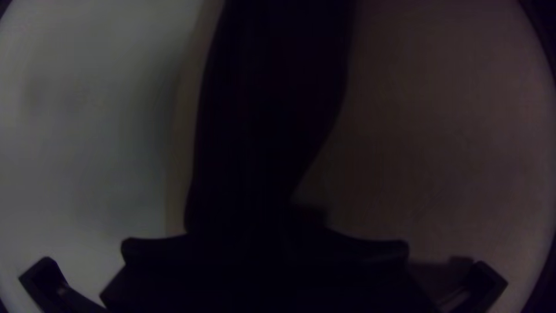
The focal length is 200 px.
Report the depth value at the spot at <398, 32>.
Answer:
6 centimeters.
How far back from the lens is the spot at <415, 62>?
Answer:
6 centimeters.
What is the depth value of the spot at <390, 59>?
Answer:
7 centimeters.
